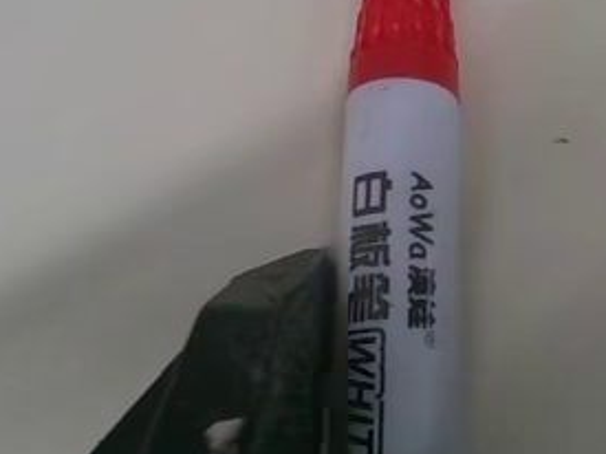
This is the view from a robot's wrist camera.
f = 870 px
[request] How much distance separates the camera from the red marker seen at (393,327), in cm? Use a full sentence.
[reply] From the viewpoint of this photo, the red marker seen at (393,327) is 9.6 centimetres away.
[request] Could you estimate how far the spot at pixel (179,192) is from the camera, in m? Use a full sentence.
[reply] From the lens, the spot at pixel (179,192) is about 0.120 metres away.
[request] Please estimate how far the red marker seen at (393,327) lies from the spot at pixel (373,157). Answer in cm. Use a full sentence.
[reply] The estimated distance from the spot at pixel (373,157) to the red marker seen at (393,327) is 2.1 centimetres.
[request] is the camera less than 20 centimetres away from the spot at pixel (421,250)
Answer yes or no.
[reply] Yes.
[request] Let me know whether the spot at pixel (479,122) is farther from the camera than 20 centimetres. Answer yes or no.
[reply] No.
